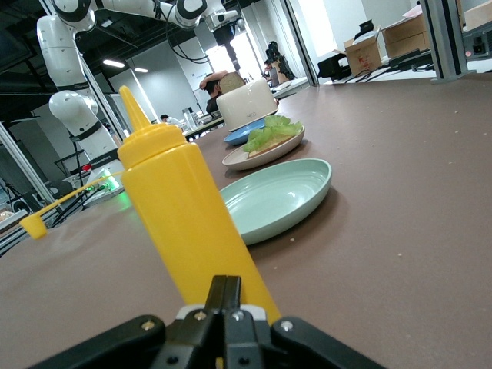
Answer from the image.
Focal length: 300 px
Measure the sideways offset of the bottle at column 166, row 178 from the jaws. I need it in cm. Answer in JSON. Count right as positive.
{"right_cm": -2.4}
